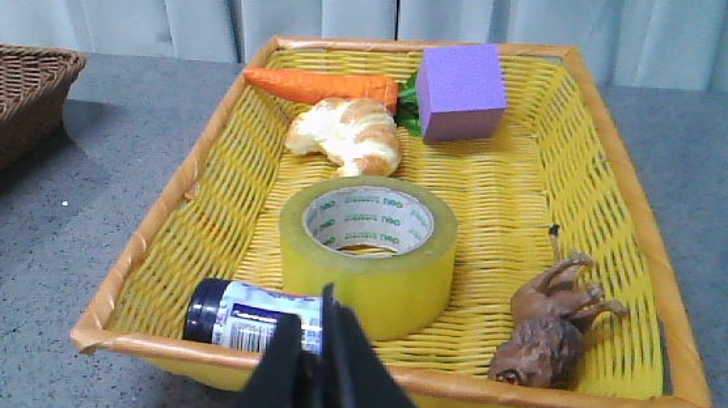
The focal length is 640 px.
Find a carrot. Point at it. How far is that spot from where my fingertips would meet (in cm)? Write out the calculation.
Where the fingertips would meet: at (321, 361), depth ~ 11.7 cm
Carrot: at (320, 84), depth ~ 55.3 cm
Ahead = object depth - fingertip depth = 55.3 - 11.7 = 43.6 cm
Right of the fingertips ~ 1.0 cm
Down from the fingertips ~ -11.8 cm
Total distance = sqrt(ahead**2 + right**2 + down**2) = sqrt(43.6**2 + 1.0**2 + (-11.8)**2) = 45.2 cm
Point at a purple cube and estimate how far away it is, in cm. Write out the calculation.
Pixel: (462, 89)
Edge pixels: (458, 47), (465, 139)
Size in the image = sqrt((465 - 458)**2 + (139 - 47)**2) = 92 px
Real size ~ 7.8 cm
Distance from the camera = focal length * real size / size in the image = 640 * 7.8 / 92 = 54.3 cm
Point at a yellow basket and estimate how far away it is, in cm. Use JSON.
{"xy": [643, 279], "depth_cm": 34.3}
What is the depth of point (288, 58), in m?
0.602
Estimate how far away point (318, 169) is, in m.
0.538
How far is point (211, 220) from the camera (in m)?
0.445
